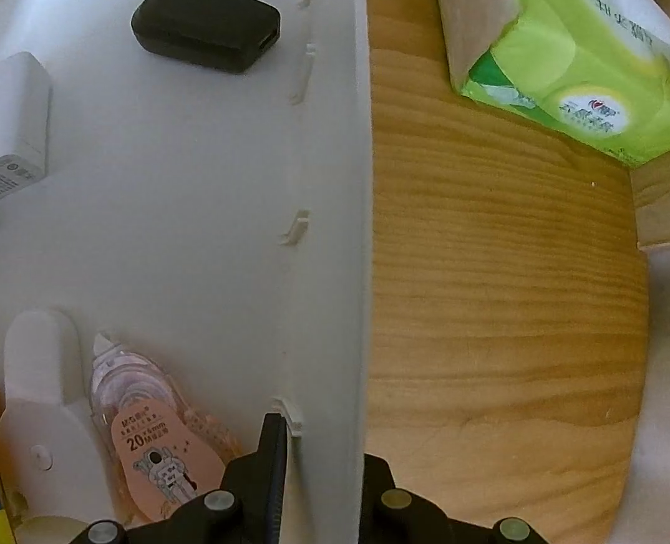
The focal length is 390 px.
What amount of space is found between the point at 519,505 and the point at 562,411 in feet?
0.186

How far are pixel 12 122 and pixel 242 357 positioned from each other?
12.7 cm

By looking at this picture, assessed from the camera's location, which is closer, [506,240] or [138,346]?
[138,346]

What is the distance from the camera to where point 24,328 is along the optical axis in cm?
10.2

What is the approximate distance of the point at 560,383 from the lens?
174 millimetres

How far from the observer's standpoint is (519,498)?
166 millimetres

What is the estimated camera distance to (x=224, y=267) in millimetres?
131

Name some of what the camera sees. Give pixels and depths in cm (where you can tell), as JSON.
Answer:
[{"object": "white holder", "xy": [43, 416], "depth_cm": 9.6}, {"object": "white plastic bin", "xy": [334, 196]}, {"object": "green tissue pack", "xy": [570, 53]}, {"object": "black charger", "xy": [205, 31]}, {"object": "pink correction tape", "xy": [153, 440]}]

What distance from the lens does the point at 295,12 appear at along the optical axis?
0.149m

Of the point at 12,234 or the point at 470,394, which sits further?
the point at 470,394

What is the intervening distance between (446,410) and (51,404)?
161 millimetres

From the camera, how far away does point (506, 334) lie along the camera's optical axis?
169 millimetres

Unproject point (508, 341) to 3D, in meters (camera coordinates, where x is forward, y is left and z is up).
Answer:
(0.168, -0.083, -0.031)

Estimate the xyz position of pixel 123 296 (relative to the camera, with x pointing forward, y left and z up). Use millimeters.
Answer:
(123, 75, -7)

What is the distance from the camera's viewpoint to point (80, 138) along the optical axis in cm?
12.5

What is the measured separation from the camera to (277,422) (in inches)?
3.98

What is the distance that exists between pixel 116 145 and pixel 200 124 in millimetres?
34
